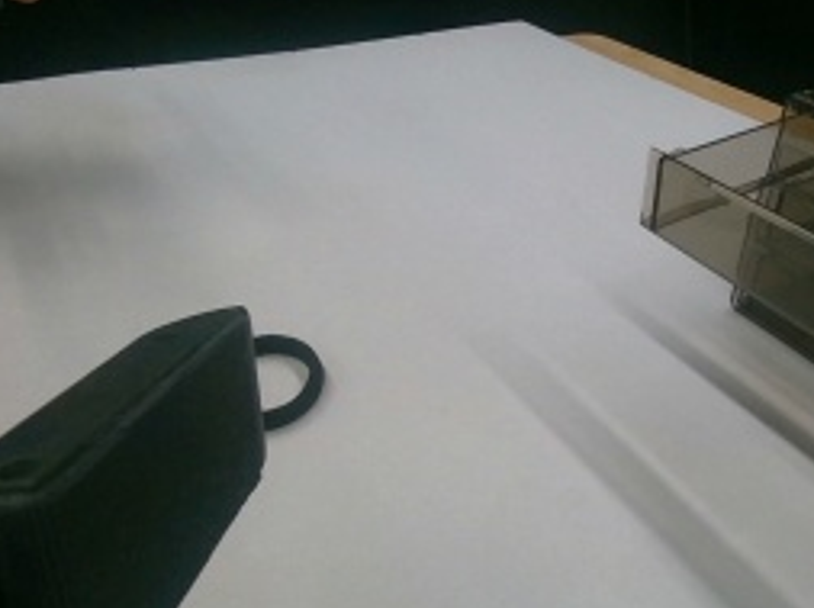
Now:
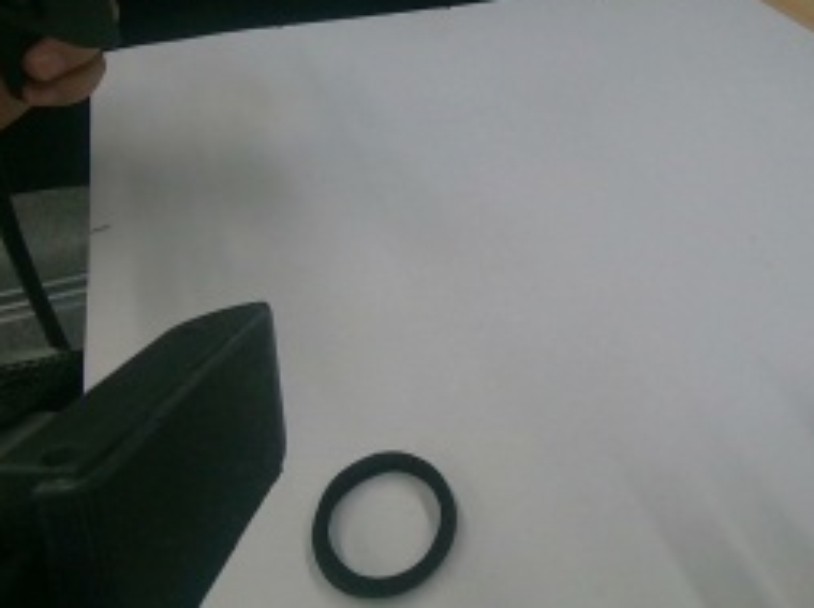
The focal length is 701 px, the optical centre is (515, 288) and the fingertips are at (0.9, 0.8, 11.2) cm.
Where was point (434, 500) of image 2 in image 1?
[303, 367]
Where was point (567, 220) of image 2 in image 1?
[410, 189]
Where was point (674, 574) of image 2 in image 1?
[505, 392]
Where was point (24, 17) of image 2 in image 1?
out of view
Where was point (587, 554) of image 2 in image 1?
[434, 387]
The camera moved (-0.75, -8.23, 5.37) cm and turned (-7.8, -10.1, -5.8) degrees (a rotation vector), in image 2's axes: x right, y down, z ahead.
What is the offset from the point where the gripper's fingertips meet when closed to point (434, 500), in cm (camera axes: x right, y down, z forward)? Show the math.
Match in image 1: (303, 367)
Lens distortion: small
Corrected for the turn = (303, 367) rotated by (7.8, 10.1, 5.8) degrees = (431, 255)
Shift in y = 255 - 500 = -245 px
Pixels from centre = 255 - 288 = -33 px
Depth = (focal length * move down - pixels from centre * move ahead) / shift = (701 * (-8.23) - (-33) * 5.37) / (-245) = (-5769.23 - (-177.21)) / (-245) = -5592.02 / (-245) = 22.8 cm
Right of the camera = (x - centre x) * depth / focal length = (434 - 515) * 22.8 / 701 = -2.6 cm
Down from the camera = (y - centre y) * depth / focal length = (500 - 288) * 22.8 / 701 = 6.9 cm
Offset = (right, down, depth) - fingertips = (-2.6, 6.9, 22.8) - (0.9, 0.8, 11.2) = (-3.5, 6.1, 11.6) cm
If I closed now, would that point be between the fingertips? no
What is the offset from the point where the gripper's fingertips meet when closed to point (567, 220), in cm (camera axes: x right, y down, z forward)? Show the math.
Match in image 1: (410, 189)
Lens distortion: small
Corrected for the turn = (410, 189) rotated by (7.8, 10.1, 5.8) degrees = (549, 86)
Shift in y = 86 - 220 = -134 px
Pixels from centre = 86 - 288 = -202 px
Depth = (focal length * move down - pixels from centre * move ahead) / shift = (701 * (-8.23) - (-202) * 5.37) / (-134) = (-5769.23 - (-1084.74)) / (-134) = -4684.49 / (-134) = 35.0 cm
Right of the camera = (x - centre x) * depth / focal length = (567 - 515) * 35.0 / 701 = 2.6 cm
Down from the camera = (y - centre y) * depth / focal length = (220 - 288) * 35.0 / 701 = -3.4 cm
Offset = (right, down, depth) - fingertips = (2.6, -3.4, 35.0) - (0.9, 0.8, 11.2) = (1.7, -4.2, 23.8) cm
If I closed now, would that point be between the fingertips? no
